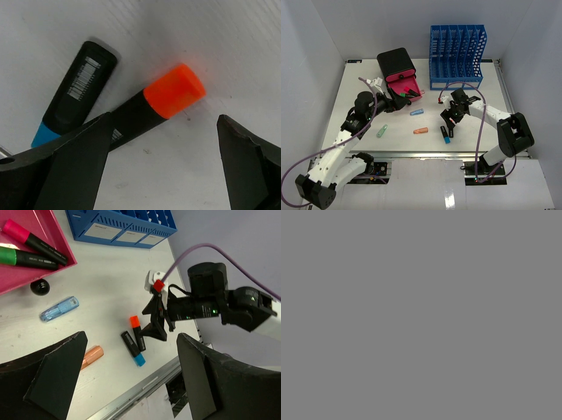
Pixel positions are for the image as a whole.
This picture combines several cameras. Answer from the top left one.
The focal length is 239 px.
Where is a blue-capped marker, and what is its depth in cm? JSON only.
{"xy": [77, 95], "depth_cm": 16.0}
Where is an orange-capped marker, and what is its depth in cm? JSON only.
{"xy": [156, 104], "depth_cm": 15.4}
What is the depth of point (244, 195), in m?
0.096
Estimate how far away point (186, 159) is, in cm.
19.7
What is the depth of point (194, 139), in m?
0.186
